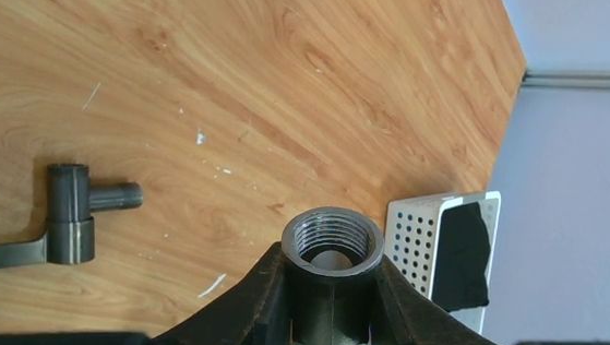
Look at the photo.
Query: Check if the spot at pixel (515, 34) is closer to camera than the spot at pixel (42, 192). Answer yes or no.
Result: no
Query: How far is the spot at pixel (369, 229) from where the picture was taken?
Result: 13.6 centimeters
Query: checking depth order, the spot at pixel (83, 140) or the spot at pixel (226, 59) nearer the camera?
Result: the spot at pixel (83, 140)
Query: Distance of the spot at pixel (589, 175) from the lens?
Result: 85.7 centimeters
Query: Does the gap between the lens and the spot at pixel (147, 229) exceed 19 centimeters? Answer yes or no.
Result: yes
